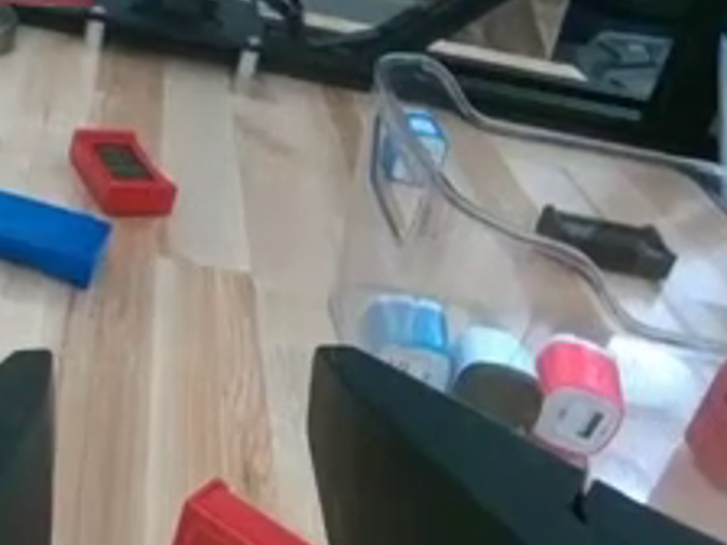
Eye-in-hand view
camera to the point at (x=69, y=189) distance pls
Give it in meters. about 0.502 meters
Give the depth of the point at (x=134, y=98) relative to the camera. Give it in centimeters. about 63.4 centimeters
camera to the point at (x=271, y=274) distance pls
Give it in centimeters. about 48.9 centimeters
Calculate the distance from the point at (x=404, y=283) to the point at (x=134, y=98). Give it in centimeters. about 29.8 centimeters
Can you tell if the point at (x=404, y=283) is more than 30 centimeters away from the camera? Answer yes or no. yes
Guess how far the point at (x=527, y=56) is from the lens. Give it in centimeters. about 90.4 centimeters
